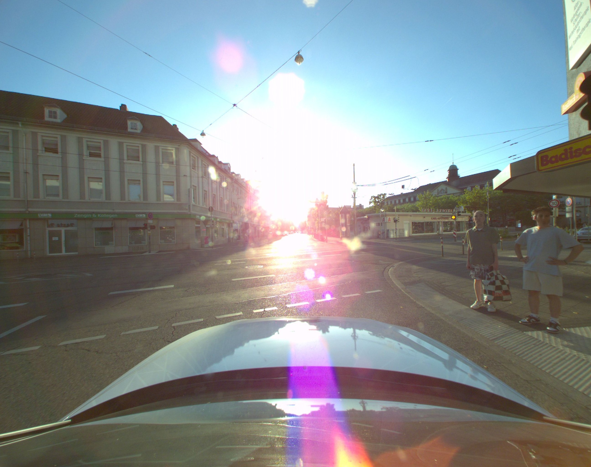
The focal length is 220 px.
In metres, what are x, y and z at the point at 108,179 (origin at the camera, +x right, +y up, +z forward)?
(-17.86, 4.84, 20.67)

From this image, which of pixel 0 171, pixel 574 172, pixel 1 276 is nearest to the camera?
pixel 574 172

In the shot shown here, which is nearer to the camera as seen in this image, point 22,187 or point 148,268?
point 148,268

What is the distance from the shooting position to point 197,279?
7379 mm

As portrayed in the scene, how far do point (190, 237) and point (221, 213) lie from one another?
10.6 meters

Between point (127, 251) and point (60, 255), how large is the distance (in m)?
4.73

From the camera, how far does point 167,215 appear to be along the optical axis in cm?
2215

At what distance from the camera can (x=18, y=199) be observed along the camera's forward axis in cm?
1825

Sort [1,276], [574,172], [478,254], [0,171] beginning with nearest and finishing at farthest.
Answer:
[478,254] → [574,172] → [1,276] → [0,171]

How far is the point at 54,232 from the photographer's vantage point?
1937 centimetres

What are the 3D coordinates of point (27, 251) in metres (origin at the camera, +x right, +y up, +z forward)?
(-22.61, -1.60, 18.41)

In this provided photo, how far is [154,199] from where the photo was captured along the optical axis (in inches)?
871

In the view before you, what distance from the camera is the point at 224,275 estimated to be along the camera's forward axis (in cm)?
774

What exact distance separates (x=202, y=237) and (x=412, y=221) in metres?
32.3

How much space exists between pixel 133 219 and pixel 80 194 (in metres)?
4.50

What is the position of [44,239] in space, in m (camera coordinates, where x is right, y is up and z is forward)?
(-21.70, -0.60, 18.84)

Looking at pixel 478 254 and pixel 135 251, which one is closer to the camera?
pixel 478 254

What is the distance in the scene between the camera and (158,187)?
22.3 m

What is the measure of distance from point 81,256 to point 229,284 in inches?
805

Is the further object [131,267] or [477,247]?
[131,267]

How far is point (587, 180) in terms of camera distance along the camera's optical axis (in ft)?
24.9

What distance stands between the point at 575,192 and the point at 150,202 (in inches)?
1179

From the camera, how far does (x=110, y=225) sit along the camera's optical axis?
66.7 ft
